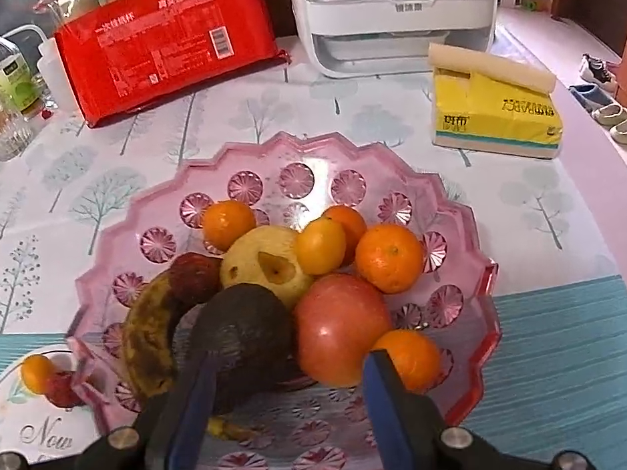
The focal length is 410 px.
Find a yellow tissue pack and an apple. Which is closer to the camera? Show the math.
Yellow tissue pack: pixel (488, 114), depth ~ 34.0 cm
Apple: pixel (340, 316), depth ~ 22.7 cm
Depths: 22.7 < 34.0
Closer to the camera: apple
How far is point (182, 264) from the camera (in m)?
0.259
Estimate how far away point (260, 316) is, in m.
0.214
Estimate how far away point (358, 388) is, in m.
0.246
